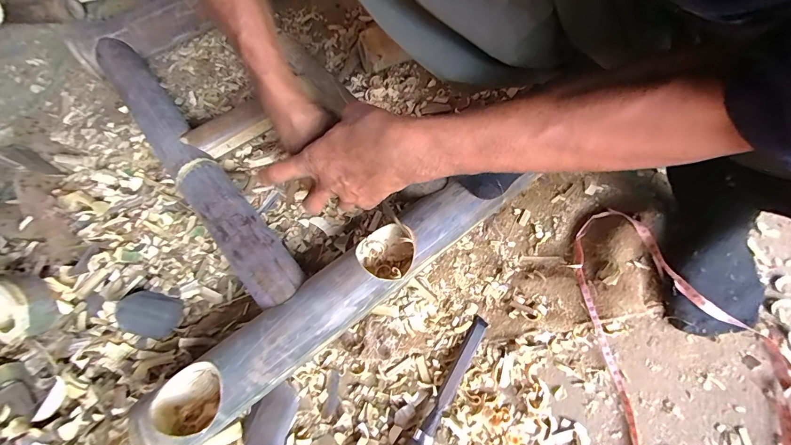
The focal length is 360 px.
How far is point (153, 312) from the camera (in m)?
0.424
